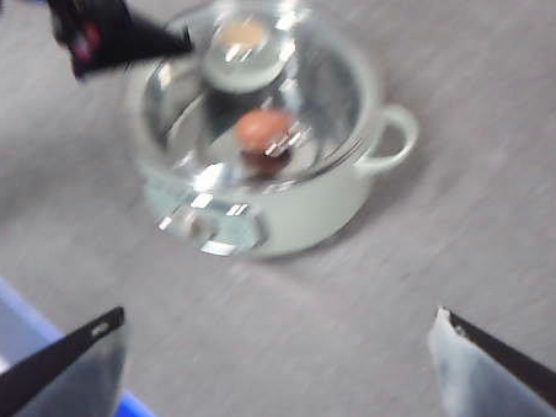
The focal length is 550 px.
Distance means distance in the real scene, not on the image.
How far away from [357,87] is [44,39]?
456 millimetres

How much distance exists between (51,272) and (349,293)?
0.980ft

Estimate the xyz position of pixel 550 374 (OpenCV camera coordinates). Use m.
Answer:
(0.048, 0.029, 0.097)

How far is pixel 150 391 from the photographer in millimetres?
493

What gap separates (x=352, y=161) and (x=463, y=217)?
0.177 meters

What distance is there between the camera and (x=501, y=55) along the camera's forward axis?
2.285ft

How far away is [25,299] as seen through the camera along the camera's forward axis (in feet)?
1.786

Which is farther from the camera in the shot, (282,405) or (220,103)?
(220,103)

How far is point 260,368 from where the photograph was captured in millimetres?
501

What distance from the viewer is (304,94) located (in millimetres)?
592

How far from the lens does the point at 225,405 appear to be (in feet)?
1.592

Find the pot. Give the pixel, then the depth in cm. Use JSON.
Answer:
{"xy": [284, 217], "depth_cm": 47.6}

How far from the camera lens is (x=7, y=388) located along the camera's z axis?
8.8cm

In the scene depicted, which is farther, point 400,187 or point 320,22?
point 400,187

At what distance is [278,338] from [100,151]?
0.303 meters

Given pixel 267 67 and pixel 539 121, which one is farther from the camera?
pixel 539 121

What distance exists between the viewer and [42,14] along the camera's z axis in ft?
2.524

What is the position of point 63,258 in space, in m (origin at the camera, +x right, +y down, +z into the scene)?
(-0.218, 0.051, 0.567)

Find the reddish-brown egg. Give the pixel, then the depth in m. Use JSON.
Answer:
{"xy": [266, 128], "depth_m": 0.541}
